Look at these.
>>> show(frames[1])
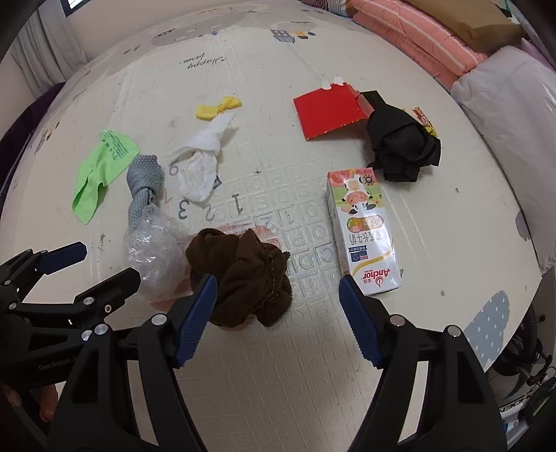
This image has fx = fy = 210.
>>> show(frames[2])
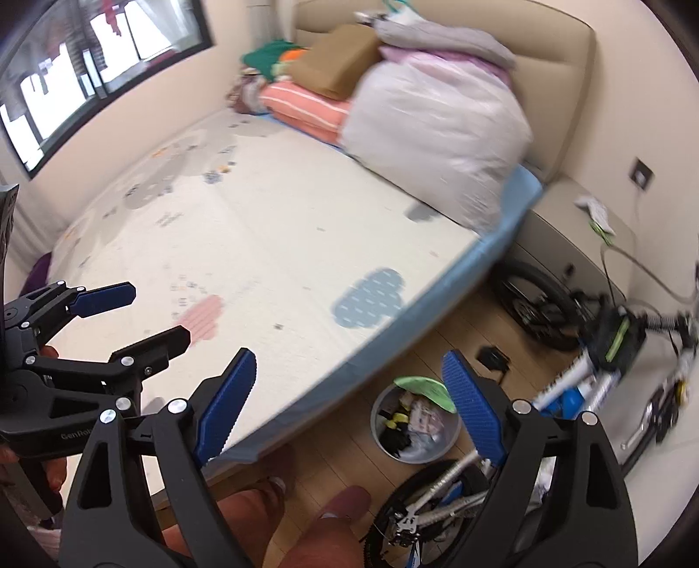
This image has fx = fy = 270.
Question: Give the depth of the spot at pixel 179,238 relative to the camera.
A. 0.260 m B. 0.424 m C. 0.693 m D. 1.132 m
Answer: C

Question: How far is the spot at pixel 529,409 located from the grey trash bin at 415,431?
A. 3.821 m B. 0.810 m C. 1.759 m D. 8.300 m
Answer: B

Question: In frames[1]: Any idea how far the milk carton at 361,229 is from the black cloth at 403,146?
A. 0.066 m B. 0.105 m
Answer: B

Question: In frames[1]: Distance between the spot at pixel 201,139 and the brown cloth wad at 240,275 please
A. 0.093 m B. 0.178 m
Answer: B

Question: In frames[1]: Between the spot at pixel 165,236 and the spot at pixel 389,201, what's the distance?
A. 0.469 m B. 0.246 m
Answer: B

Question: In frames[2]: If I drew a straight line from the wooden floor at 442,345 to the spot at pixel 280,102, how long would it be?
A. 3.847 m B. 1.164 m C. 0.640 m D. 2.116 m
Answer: B

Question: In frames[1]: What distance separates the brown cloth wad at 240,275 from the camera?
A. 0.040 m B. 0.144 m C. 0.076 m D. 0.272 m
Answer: B

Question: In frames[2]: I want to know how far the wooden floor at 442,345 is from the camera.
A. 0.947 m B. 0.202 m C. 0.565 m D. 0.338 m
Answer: A

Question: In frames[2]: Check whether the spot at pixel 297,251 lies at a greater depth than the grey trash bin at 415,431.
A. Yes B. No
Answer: B

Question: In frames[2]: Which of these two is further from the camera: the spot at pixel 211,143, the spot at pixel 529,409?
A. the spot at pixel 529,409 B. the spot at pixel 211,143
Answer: B

